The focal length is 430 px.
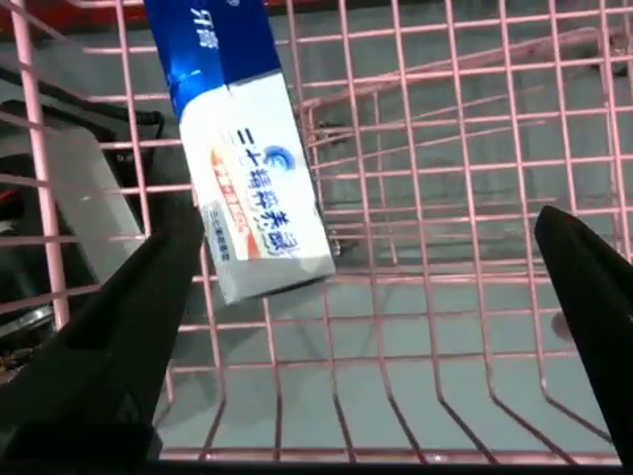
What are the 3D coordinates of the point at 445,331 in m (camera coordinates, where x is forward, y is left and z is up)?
(0.788, -0.232, -0.174)

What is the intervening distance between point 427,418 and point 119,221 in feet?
2.04

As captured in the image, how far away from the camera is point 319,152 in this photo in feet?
2.52

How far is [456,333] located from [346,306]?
0.685 feet

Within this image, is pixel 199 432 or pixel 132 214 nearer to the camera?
pixel 132 214

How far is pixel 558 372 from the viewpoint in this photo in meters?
0.76

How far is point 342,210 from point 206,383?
42.2 centimetres

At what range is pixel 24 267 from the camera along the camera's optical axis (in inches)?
26.37

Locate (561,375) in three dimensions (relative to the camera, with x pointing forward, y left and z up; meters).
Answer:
(0.761, -0.435, -0.247)

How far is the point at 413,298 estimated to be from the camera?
2.679 ft

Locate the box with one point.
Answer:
(243, 178)

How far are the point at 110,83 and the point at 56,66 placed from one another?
0.12 meters

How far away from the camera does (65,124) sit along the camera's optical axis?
1.952 feet

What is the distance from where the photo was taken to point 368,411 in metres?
0.80

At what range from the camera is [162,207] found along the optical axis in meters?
0.73

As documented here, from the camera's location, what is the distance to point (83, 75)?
0.87 metres

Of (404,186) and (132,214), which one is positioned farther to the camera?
(404,186)
